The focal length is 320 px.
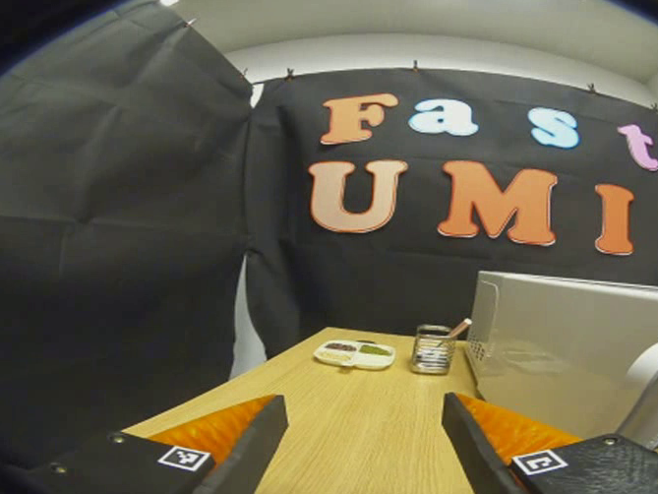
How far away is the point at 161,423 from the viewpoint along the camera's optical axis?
30.6cm

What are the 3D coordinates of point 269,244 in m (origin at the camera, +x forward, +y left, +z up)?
(1.164, 0.225, 0.013)

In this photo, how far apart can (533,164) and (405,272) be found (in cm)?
60.7

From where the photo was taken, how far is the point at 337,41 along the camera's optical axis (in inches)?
48.26

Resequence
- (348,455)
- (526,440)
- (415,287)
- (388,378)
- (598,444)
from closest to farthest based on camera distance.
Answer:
1. (598,444)
2. (526,440)
3. (348,455)
4. (388,378)
5. (415,287)

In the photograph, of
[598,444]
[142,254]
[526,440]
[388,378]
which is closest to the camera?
[598,444]

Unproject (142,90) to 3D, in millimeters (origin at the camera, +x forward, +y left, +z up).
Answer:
(664, 530, 512)

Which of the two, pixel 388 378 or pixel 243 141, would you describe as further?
pixel 243 141

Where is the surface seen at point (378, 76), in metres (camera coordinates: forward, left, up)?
(1.060, -0.171, 0.768)

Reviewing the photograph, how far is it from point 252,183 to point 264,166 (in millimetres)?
86

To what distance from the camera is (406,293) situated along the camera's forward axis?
3.241ft

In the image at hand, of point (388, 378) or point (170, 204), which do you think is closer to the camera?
point (388, 378)

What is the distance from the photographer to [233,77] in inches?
41.52

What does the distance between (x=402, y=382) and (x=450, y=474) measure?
304 millimetres

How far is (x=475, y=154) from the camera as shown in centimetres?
92.1

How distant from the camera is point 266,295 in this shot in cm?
115.2

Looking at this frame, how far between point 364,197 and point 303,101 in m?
0.54

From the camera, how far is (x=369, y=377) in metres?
0.57

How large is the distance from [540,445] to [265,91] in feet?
4.83

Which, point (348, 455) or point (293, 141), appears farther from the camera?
point (293, 141)

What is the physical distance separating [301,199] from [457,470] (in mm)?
1031

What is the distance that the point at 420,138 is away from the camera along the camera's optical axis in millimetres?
984

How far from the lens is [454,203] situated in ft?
3.07
